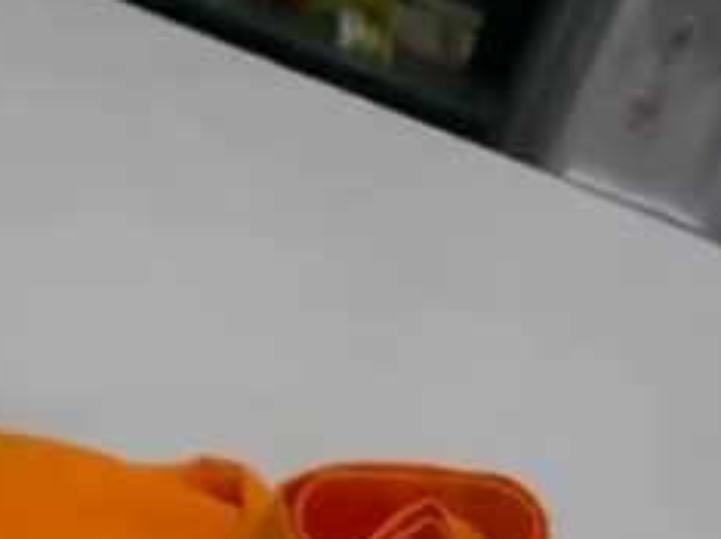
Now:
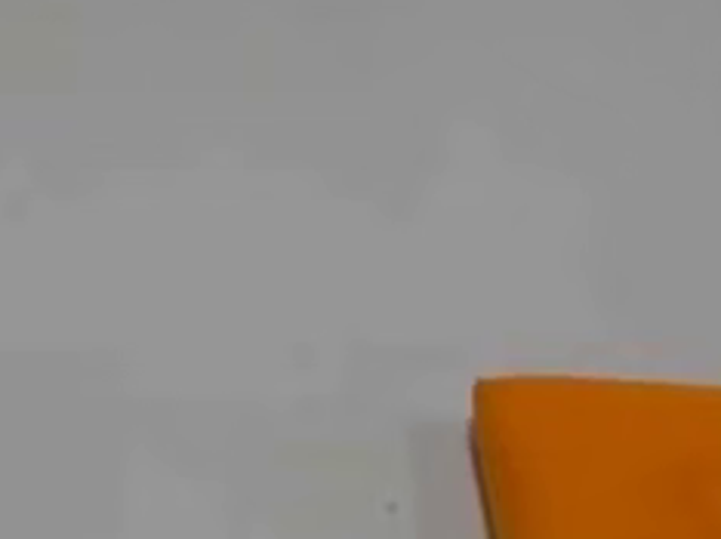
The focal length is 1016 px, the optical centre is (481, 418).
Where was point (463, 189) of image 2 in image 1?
[168, 327]
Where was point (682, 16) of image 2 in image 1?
[485, 251]
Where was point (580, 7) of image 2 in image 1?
[389, 222]
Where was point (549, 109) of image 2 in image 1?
[300, 288]
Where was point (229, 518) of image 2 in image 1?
out of view
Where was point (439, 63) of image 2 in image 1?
[221, 230]
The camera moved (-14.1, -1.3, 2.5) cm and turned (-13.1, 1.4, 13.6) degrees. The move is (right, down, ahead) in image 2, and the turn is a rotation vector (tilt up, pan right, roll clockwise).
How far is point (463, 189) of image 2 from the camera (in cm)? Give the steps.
In image 1: (168, 327)
Lens distortion: small
Corrected for the turn = (168, 327) rotated by (13.1, -1.4, -13.6) degrees = (86, 169)
Parallax in x = 86 - 463 = -377 px
Pixels from centre = 86 - 481 = -395 px
Depth = (focal length · move right - pixels from centre · move ahead) / parallax = (1016 · (-14.1) - (-395) · 2.5) / (-377) = (-14325.6 - (-987.5)) / (-377) = -13338.1 / (-377) = 35.4 cm
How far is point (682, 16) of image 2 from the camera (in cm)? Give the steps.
In image 1: (485, 251)
Lens distortion: small
Corrected for the turn = (485, 251) rotated by (13.1, -1.4, -13.6) degrees = (389, 8)
Parallax in x = 389 - 682 = -293 px
Pixels from centre = 389 - 481 = -92 px
Depth = (focal length · move right - pixels from centre · move ahead) / parallax = (1016 · (-14.1) - (-92) · 2.5) / (-293) = (-14325.6 - (-230)) / (-293) = -14095.6 / (-293) = 48.1 cm
